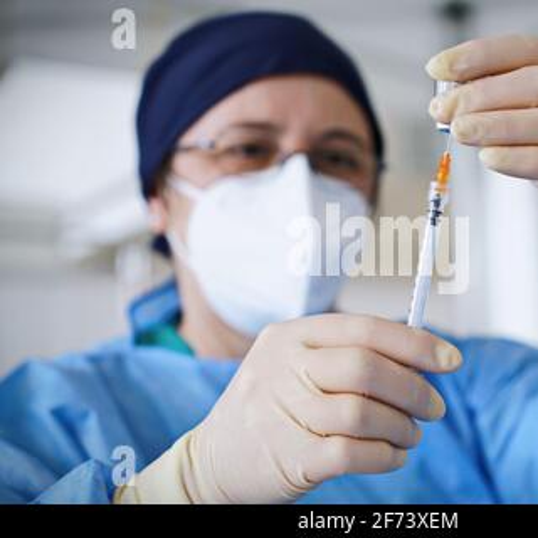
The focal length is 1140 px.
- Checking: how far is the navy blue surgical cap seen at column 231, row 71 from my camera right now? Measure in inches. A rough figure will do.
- Roughly 30 in from the viewpoint.
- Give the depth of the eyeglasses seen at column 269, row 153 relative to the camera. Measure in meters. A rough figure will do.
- Estimated at 0.73 m.
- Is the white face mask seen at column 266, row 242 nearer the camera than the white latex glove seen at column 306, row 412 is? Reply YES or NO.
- NO
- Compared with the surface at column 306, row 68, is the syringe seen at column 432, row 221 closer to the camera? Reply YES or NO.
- YES
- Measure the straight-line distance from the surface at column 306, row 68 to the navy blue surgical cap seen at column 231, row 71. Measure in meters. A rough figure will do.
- 0.05 m or so.
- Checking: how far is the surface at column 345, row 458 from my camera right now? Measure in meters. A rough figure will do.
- I'd say 0.55 m.
